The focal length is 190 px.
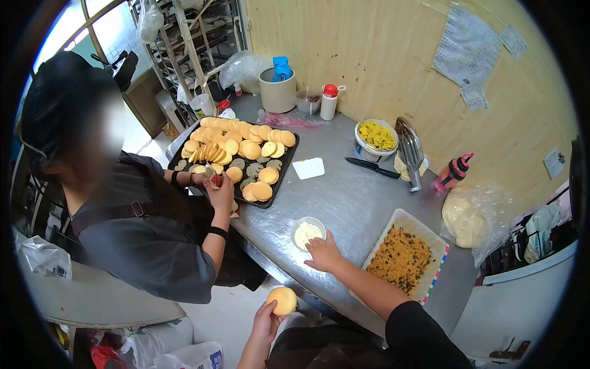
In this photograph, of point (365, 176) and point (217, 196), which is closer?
point (217, 196)

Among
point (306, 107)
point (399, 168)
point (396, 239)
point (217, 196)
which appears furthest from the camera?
point (306, 107)

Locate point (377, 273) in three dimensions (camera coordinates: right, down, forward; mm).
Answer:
(285, 319, 569)

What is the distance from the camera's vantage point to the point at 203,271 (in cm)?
38.7

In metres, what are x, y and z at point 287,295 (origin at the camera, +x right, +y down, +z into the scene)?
(-0.024, 0.288, 0.425)

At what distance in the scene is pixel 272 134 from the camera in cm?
84.4

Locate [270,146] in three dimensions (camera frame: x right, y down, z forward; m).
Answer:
(-0.116, -0.163, 0.833)

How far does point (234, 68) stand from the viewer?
2.822ft

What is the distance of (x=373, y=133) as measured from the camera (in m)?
0.771

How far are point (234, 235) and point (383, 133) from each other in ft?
2.525

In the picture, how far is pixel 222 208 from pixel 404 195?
0.729 m

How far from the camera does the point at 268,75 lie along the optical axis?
0.897 meters

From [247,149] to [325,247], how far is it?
1.755 ft

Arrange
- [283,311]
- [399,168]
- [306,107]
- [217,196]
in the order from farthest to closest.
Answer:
[306,107] → [399,168] → [217,196] → [283,311]

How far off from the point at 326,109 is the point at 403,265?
2.524ft

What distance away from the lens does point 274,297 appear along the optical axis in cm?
42.7

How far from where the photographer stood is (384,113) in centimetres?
77.4

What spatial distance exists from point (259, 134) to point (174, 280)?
0.705 metres

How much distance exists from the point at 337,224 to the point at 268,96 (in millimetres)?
698

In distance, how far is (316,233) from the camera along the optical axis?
0.641 meters

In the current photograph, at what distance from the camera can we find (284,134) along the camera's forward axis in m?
0.847

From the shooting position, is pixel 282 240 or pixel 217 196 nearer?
pixel 217 196

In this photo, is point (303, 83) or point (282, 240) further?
point (303, 83)
